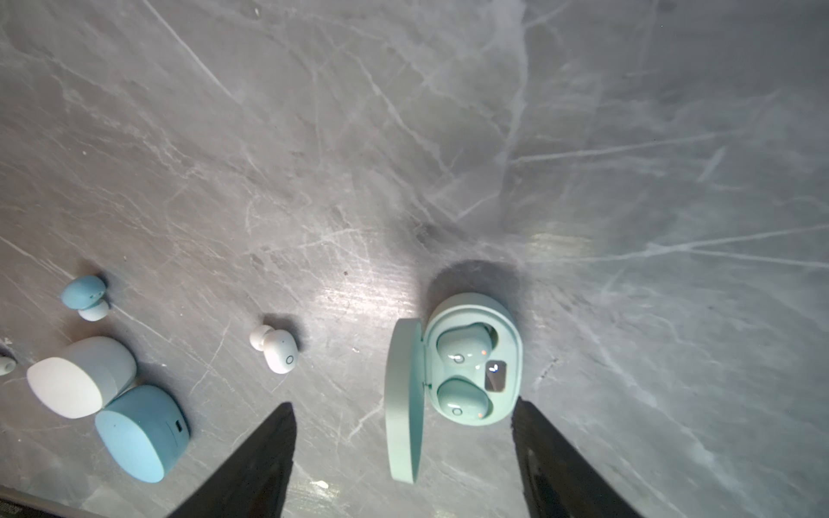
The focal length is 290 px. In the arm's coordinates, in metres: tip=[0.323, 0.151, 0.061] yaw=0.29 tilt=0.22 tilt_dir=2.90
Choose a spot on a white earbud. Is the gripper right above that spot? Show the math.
White earbud: pixel (272, 340)
Going straight down, the gripper lands at: (407, 417)
Gap right in the picture ≈ -0.077 m
Gap up in the picture ≈ -0.009 m, after correcting for the viewing angle (in raw pixels, the point is above the landing spot)
Picture right, in the arm's axes = (cos(yaw), sin(yaw)) = (cos(0.29), sin(0.29)) = (0.958, 0.286)
Picture up, in the arm's axes = (-sin(yaw), cos(yaw)) = (-0.286, 0.958)
Move = gap right × picture right + gap up × picture up = -0.077 × (0.958, 0.286) + (-0.009) × (-0.286, 0.958) = (-0.071, -0.031) m
Target = tip + move = (0.323, 0.151) + (-0.071, -0.031) = (0.252, 0.120) m
Length of the move = √((-0.071)² + (-0.031)²) = 0.077 m
Lined up (within 0.02 m)? 0.077 ≥ 0.02, so no
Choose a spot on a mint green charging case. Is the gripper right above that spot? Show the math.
Mint green charging case: pixel (410, 378)
Going straight down, the gripper lands at: (407, 417)
Gap right in the picture ≈ 0.000 m
Gap up in the picture ≈ 0.009 m
Picture right, in the arm's axes = (cos(yaw), sin(yaw)) = (cos(0.29), sin(0.29)) = (0.958, 0.286)
Picture up, in the arm's axes = (-sin(yaw), cos(yaw)) = (-0.286, 0.958)
Move = gap right × picture right + gap up × picture up = 0.000 × (0.958, 0.286) + 0.009 × (-0.286, 0.958) = (-0.003, 0.009) m
Target = tip + move = (0.323, 0.151) + (-0.003, 0.009) = (0.320, 0.160) m
Length of the move = √((-0.003)² + 0.009²) = 0.009 m
Lined up (within 0.02 m)? 0.009 < 0.02, so yes
